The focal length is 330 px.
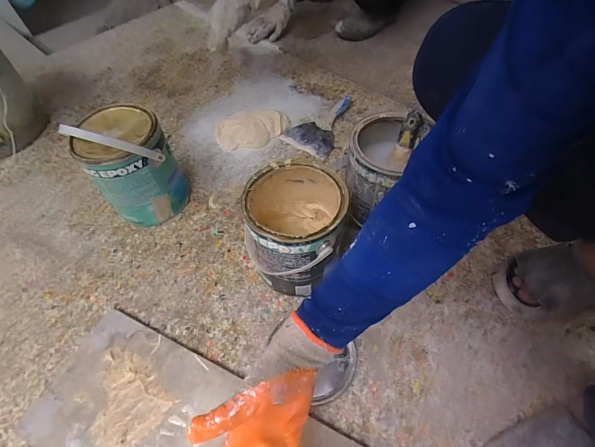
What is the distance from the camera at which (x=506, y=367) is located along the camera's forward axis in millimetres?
522

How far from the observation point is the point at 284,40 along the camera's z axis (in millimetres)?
1149

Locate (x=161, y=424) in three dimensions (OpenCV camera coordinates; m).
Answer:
(-0.203, 0.300, 0.487)

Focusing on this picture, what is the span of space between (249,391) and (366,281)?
16.2 cm

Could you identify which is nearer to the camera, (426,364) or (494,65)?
(494,65)

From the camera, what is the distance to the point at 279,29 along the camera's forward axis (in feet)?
3.891

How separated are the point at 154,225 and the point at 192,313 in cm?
23.1

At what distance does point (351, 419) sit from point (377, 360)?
0.320 feet

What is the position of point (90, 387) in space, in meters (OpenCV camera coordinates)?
(-0.333, 0.264, 0.522)

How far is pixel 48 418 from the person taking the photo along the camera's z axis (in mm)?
497

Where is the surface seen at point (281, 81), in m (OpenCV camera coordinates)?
(-0.050, -0.449, 1.028)

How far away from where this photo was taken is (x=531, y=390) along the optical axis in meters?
0.499

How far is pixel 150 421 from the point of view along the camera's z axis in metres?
0.488

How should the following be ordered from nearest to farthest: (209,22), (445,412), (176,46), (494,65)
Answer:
(494,65) → (445,412) → (209,22) → (176,46)

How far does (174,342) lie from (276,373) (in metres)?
0.294

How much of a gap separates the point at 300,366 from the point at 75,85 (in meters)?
1.244

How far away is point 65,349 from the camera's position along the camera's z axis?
0.573 m

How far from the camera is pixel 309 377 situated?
0.364 meters

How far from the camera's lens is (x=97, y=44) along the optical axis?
1.201m

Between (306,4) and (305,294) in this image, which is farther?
(306,4)

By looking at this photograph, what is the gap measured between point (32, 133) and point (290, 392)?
3.285 feet

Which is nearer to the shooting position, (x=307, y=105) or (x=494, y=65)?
(x=494, y=65)

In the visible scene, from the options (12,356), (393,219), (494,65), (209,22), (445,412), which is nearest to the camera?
(494,65)
